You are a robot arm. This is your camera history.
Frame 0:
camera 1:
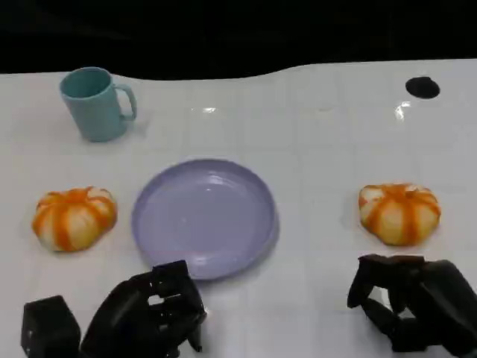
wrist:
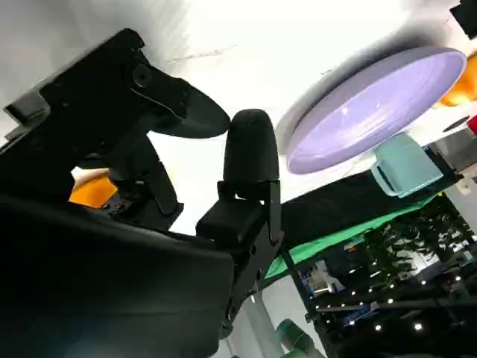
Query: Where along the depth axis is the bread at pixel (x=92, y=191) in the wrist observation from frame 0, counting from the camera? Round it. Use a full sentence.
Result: The photo places the bread at pixel (x=92, y=191) in the wrist observation from frame 0 at a depth of 23 centimeters.
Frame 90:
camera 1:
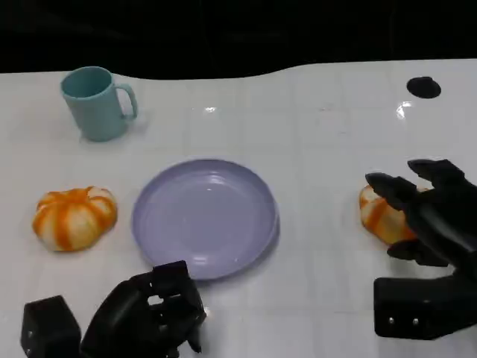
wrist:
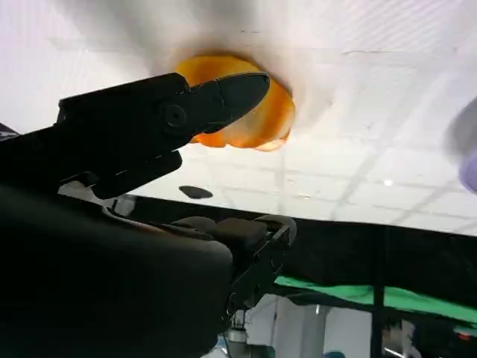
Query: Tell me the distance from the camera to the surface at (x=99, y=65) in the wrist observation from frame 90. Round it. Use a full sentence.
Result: Looking through the camera, the surface at (x=99, y=65) in the wrist observation from frame 90 is about 22 centimeters away.
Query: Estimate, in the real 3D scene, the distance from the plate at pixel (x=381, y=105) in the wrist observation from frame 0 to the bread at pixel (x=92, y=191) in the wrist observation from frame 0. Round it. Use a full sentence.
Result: The Euclidean distance from the plate at pixel (x=381, y=105) in the wrist observation from frame 0 to the bread at pixel (x=92, y=191) in the wrist observation from frame 0 measures 31 centimeters.
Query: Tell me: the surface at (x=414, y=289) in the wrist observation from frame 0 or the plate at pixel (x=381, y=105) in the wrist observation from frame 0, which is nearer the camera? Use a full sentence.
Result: Between the surface at (x=414, y=289) in the wrist observation from frame 0 and the plate at pixel (x=381, y=105) in the wrist observation from frame 0, the one closer to the camera is the plate at pixel (x=381, y=105) in the wrist observation from frame 0.
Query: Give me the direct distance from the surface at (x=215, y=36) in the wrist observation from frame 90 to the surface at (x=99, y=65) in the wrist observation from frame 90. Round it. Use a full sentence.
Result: The surface at (x=215, y=36) in the wrist observation from frame 90 and the surface at (x=99, y=65) in the wrist observation from frame 90 are 10 centimeters apart.
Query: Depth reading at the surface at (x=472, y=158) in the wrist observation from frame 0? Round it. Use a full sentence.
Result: The range from the camera to the surface at (x=472, y=158) in the wrist observation from frame 0 is 188 centimeters.
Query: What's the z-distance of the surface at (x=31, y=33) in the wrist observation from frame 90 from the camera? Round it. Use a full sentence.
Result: The z-distance from the camera to the surface at (x=31, y=33) in the wrist observation from frame 90 is 20 centimeters.
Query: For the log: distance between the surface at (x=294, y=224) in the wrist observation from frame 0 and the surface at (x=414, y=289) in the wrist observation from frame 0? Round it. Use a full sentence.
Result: The real-world distance between the surface at (x=294, y=224) in the wrist observation from frame 0 and the surface at (x=414, y=289) in the wrist observation from frame 0 is approximately 441 centimeters.
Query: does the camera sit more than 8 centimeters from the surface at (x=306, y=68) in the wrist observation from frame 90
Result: Yes
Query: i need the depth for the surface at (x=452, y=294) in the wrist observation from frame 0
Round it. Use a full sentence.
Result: The distance between the lens and the surface at (x=452, y=294) in the wrist observation from frame 0 is 408 centimeters.
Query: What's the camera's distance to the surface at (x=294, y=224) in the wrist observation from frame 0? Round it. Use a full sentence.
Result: The surface at (x=294, y=224) in the wrist observation from frame 0 has a depth from the camera of 90 centimeters.
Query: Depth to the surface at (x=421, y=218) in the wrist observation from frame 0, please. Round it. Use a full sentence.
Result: The surface at (x=421, y=218) in the wrist observation from frame 0 lies at roughly 392 centimeters from the camera.
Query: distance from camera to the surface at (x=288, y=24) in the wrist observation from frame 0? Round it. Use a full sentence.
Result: Seen from the camera, the surface at (x=288, y=24) in the wrist observation from frame 0 lies at a depth of 18 centimeters.
